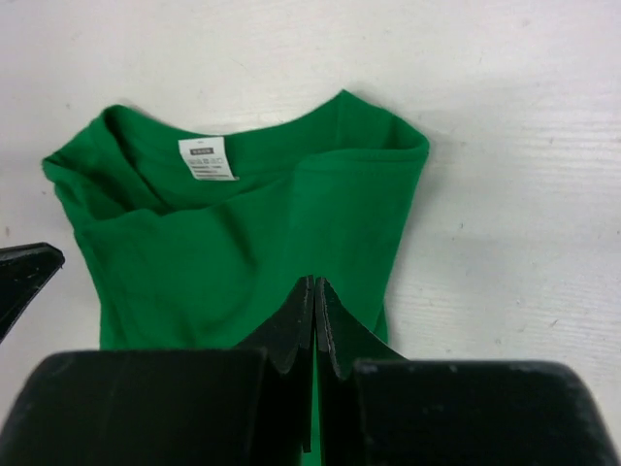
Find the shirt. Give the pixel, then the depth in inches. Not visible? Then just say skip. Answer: column 243, row 242, 9.1 inches
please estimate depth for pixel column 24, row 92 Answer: around 11.6 inches
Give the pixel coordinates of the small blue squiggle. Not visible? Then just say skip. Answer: skip
